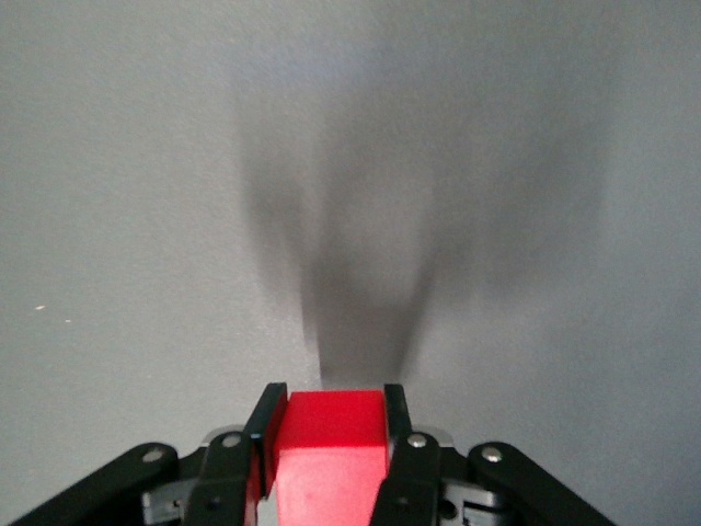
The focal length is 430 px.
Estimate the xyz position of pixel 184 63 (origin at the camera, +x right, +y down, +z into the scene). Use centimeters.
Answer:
(-6.4, -7.6, 15.9)

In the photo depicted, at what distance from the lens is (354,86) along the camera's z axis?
159mm

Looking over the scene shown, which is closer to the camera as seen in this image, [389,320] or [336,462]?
[336,462]

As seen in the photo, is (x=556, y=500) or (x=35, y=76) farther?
(x=35, y=76)

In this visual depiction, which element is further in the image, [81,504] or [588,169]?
[588,169]

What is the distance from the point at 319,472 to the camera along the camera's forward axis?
130mm

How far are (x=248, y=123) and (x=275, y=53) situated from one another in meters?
0.03

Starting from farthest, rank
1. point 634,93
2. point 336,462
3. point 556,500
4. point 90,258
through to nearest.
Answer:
point 90,258
point 634,93
point 336,462
point 556,500

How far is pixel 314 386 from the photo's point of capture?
192 millimetres

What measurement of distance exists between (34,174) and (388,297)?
154mm

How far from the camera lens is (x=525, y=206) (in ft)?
0.55

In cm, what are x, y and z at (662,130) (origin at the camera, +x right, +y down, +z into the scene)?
(11.8, -5.1, 16.0)

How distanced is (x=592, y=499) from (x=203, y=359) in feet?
0.65

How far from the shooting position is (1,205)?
17.5cm

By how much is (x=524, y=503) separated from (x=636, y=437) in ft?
0.47

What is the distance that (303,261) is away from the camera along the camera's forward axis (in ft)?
0.58

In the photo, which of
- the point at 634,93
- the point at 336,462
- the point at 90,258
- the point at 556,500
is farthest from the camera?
the point at 90,258

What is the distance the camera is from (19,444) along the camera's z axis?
0.20 meters

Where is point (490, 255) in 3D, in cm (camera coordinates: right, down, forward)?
(5.6, -0.4, 17.4)

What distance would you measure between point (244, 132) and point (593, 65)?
13.3 centimetres

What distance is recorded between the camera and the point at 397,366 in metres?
0.19

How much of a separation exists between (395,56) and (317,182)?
0.181 ft

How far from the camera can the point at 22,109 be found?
0.17m
